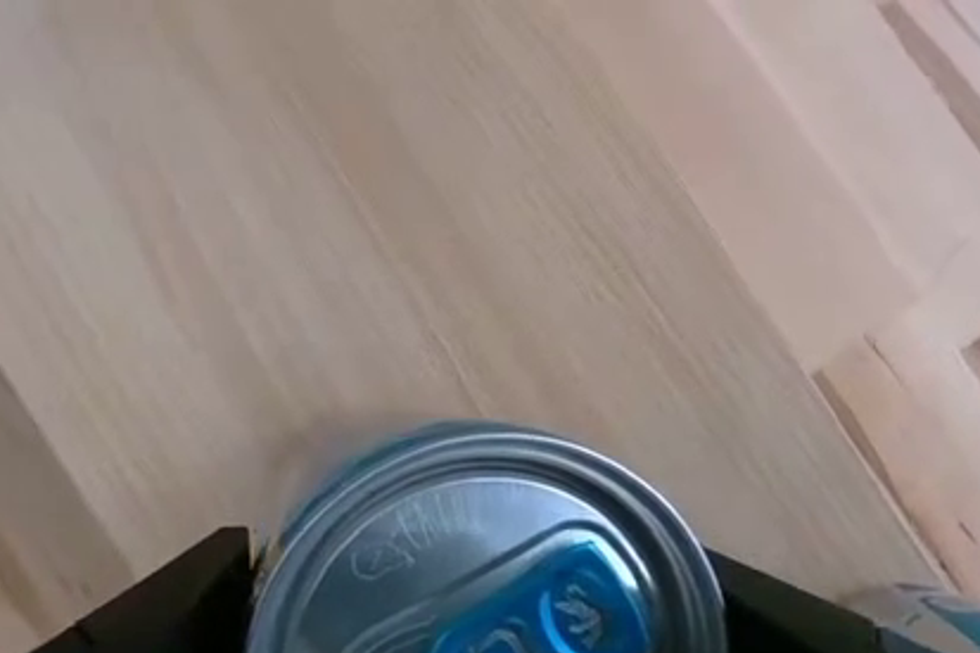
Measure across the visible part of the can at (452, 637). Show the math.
True size: about 5.3 cm
Endpoints: (250, 637), (722, 637)
Size in the image = 722 - 250 = 472 px
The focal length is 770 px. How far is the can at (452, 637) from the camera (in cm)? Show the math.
Distance from the camera = focal length * true size / size in the image = 770 * 5.3 / 472 = 8.6 cm
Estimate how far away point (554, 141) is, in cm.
22.2
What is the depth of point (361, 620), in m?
0.085
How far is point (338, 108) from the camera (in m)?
0.225
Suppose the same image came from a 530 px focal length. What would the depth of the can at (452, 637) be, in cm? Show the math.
Distance from the camera = focal length * true size / size in the image = 530 * 5.3 / 472 = 6.0 cm
